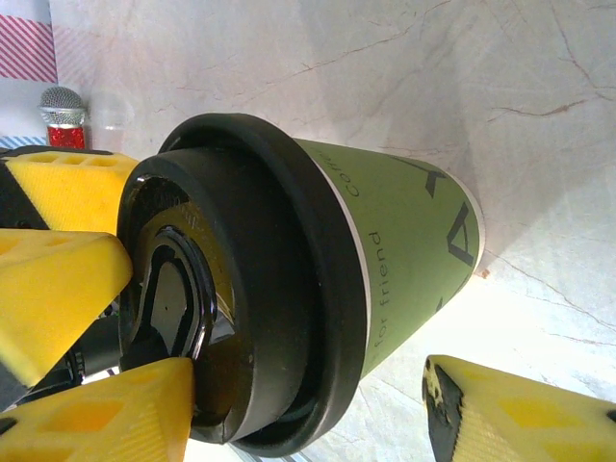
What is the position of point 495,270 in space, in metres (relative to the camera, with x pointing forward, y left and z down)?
(0.154, -0.078, 0.016)

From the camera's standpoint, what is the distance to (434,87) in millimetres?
160

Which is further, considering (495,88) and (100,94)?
(100,94)

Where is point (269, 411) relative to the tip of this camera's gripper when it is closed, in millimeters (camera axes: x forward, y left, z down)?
(-11, 9, 4)

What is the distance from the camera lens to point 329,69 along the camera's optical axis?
0.20m

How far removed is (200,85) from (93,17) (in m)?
0.25

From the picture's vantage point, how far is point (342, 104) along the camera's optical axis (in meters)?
0.20

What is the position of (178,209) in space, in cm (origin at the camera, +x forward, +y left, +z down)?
(9.5, 3.2, -0.6)

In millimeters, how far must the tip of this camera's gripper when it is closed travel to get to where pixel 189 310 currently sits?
34

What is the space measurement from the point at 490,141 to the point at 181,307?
129 mm

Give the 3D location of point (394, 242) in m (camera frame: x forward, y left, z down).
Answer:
(0.098, -0.024, 0.003)

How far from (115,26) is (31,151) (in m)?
0.30

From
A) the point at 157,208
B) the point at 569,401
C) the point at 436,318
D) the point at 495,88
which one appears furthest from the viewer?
the point at 436,318

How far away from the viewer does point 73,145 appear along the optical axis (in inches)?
18.86

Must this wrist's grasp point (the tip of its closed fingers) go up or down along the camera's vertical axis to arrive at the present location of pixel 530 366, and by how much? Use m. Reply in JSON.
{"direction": "down", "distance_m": 0.018}

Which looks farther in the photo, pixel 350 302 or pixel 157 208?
pixel 157 208

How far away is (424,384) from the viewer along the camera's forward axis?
0.09 metres

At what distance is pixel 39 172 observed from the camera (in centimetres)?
14.9

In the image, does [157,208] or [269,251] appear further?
[157,208]

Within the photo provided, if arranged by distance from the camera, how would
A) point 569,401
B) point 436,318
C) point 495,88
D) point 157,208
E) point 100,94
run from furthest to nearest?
point 100,94 > point 436,318 > point 495,88 > point 157,208 > point 569,401

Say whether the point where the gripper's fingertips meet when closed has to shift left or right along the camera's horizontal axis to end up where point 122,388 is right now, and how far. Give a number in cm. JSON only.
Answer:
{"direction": "left", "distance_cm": 3.7}

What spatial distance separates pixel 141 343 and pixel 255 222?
2.49 inches

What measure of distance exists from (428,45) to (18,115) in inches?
26.58

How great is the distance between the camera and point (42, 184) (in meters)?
0.15

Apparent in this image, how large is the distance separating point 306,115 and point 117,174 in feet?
0.36

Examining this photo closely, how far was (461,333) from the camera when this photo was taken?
0.552ft

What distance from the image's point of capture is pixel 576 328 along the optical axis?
136mm
